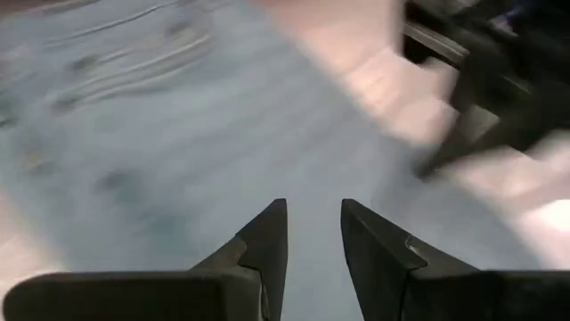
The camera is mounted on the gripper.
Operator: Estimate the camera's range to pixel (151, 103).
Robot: 251 mm
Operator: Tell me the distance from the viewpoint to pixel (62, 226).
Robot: 181 mm
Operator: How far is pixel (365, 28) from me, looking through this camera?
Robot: 453 mm
